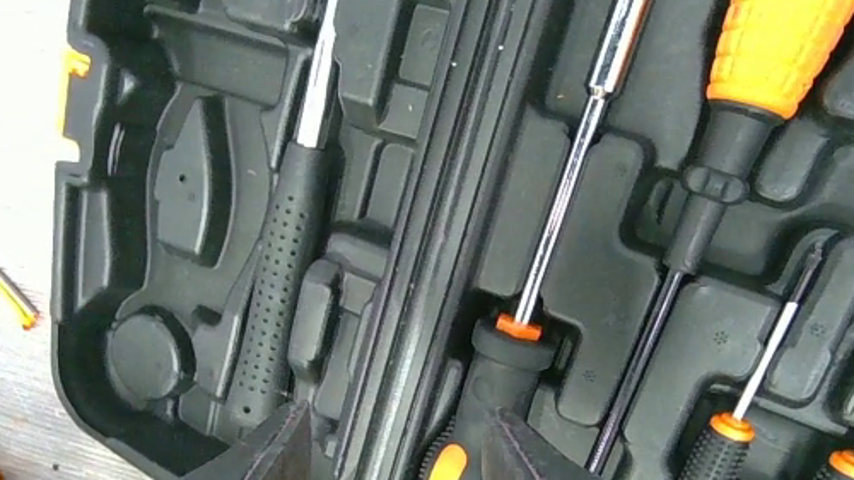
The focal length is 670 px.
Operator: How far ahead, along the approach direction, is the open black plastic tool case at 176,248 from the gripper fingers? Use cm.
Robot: Around 10.3 centimetres to go.
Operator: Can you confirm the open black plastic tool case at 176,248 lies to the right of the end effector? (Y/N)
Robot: N
